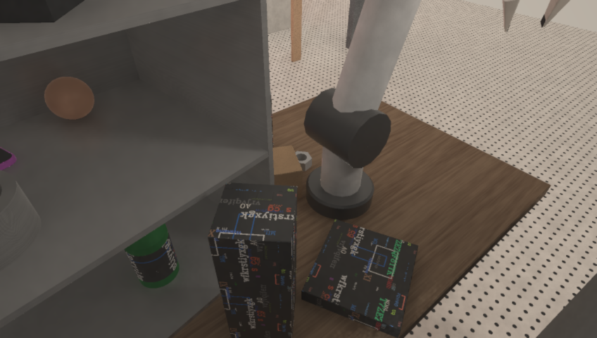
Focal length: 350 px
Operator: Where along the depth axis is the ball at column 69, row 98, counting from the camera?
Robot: 455 mm
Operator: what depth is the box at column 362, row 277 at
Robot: 500 mm
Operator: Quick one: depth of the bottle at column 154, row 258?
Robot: 463 mm
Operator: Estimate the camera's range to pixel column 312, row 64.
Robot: 2795 mm
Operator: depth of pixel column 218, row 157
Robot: 429 mm
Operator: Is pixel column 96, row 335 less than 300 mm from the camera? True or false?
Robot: False
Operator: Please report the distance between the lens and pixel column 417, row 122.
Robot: 863 mm
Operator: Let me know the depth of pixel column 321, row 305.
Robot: 484 mm
